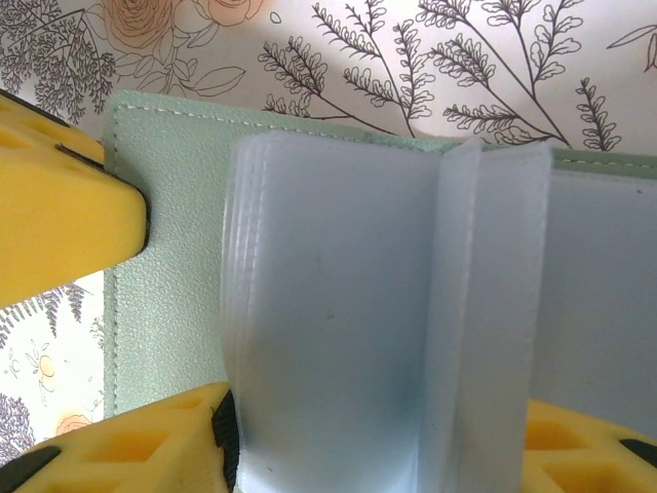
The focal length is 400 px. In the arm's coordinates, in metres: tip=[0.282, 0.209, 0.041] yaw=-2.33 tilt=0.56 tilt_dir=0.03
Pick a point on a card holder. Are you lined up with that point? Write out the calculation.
Card holder: at (169, 205)
Spot straight below the gripper: (336, 399)
Offset right in the picture ~ -0.033 m
Offset up in the picture ~ 0.045 m
Picture right, in the arm's axes = (cos(yaw), sin(yaw)) = (cos(-2.33), sin(-2.33)) = (-0.688, -0.725)
Picture up, in the arm's axes = (-sin(yaw), cos(yaw)) = (0.725, -0.688)
Move = offset right * picture right + offset up * picture up = -0.033 * (-0.688, -0.725) + 0.045 * (0.725, -0.688) = (0.055, -0.007) m
Goal = tip + move = (0.282, 0.209) + (0.055, -0.007) = (0.337, 0.202) m
Length of the move = sqrt(0.055**2 + (-0.007)**2) = 0.055 m
Lined up (within 0.02 m)? 0.055 >= 0.02, so no
